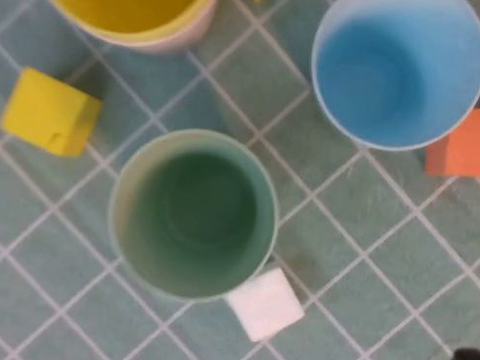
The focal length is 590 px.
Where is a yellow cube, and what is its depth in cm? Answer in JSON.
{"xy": [54, 116], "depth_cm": 34.2}
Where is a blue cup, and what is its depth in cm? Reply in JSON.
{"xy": [400, 59], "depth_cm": 35.5}
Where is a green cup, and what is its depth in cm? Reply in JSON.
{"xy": [194, 204], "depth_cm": 37.2}
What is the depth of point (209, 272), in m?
0.319
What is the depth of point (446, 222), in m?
0.383
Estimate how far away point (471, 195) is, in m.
0.381
